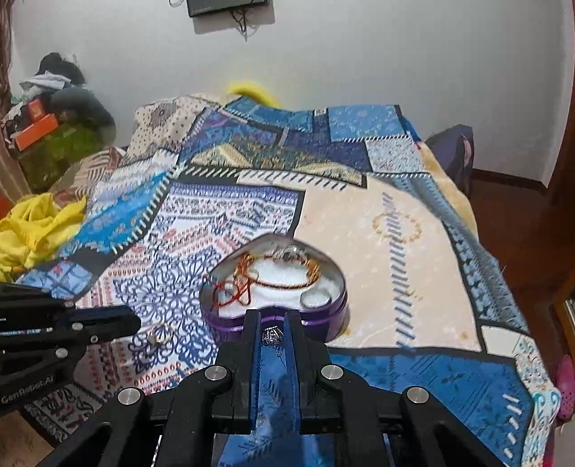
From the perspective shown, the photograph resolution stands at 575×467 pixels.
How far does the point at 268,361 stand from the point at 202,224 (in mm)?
176

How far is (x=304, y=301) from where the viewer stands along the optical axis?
0.182 m

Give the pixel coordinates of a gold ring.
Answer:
(156, 335)

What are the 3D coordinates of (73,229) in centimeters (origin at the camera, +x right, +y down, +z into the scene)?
(-46.4, -1.7, 47.4)

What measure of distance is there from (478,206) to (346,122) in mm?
1105

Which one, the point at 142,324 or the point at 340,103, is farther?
the point at 340,103

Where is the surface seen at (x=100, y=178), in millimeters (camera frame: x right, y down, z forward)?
(-714, -225, 883)

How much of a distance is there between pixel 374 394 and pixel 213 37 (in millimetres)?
1557

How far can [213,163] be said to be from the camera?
36.2 centimetres

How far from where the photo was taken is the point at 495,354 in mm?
149

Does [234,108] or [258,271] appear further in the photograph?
[234,108]

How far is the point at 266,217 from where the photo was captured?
30.5 centimetres

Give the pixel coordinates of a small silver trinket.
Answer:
[273,335]

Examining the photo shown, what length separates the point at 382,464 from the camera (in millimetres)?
41

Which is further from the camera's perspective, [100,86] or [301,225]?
[100,86]

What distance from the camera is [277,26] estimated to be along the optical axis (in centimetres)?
108.9

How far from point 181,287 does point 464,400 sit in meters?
0.236

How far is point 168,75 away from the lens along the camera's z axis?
50.15 inches

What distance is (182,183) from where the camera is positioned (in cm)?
34.1
